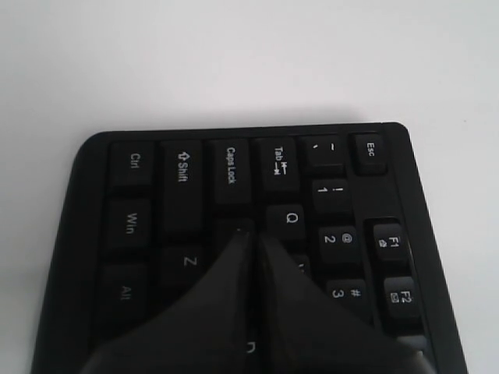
Q1. Would you say the keyboard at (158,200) is left or right of the gripper?
A1. left

Q2. Would you say the key at (182,156) is left or right of the gripper?
A2. left

Q3. The key at (182,156) is how far from the camera?
A3. approx. 15.2cm

Q4. How far should the end effector advance along its axis to be level with the keyboard?
A4. approx. 3.2cm

Q5. The keyboard - up or down from the tool axis in the wrist image?
A5. up

